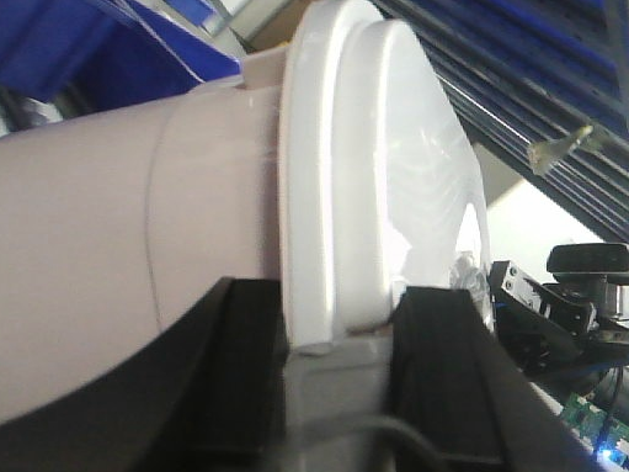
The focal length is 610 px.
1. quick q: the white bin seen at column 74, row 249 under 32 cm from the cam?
yes
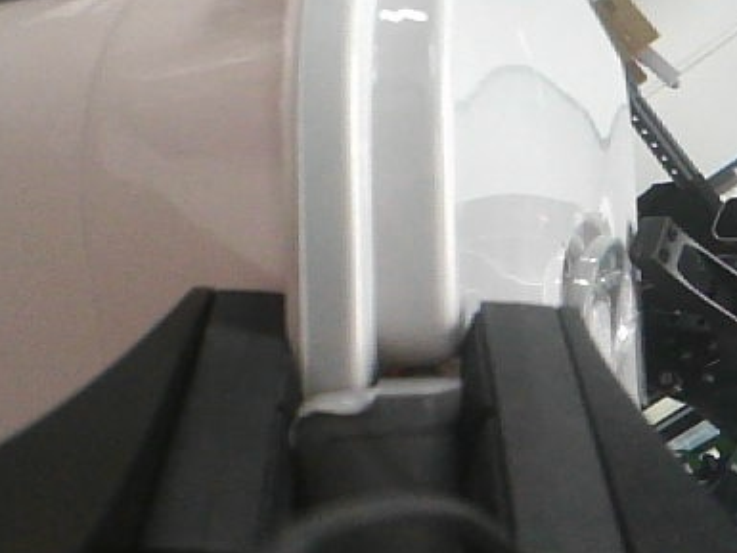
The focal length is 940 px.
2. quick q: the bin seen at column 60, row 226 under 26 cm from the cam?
yes
